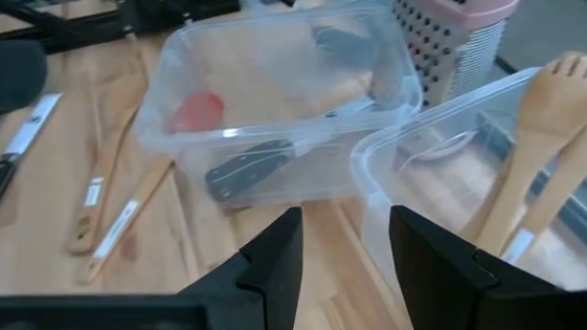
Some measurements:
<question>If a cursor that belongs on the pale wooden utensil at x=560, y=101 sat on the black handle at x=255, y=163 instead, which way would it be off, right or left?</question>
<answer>left</answer>
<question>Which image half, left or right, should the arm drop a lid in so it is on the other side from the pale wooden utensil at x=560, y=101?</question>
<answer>left</answer>
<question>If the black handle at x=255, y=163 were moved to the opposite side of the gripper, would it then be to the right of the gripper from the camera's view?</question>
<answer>yes</answer>
